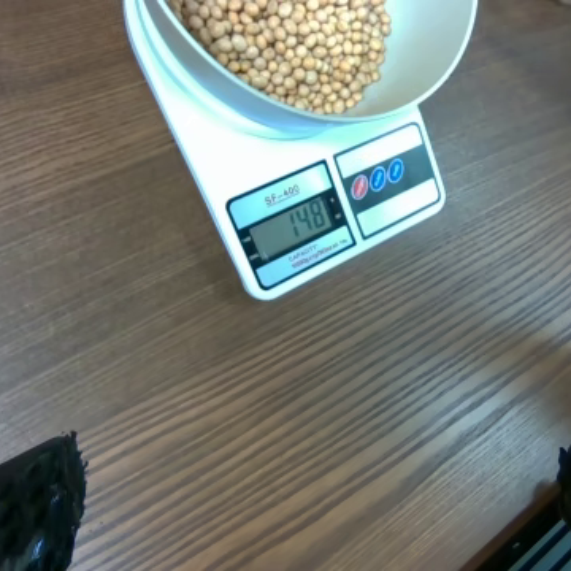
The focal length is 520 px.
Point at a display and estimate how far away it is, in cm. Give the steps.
Pixel: (303, 222)
Opposite edges: (257, 245), (327, 211)
Span in the image = sqrt((327 - 257)^2 + (245 - 211)^2) = 78 px
Physical span ≈ 4.7 cm
Distance from the camera = focal length * physical span / span in the image = 520 * 4.7 / 78 = 31.3 cm
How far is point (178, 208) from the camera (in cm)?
29.0
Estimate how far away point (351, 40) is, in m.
0.272
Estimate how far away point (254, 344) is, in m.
0.308
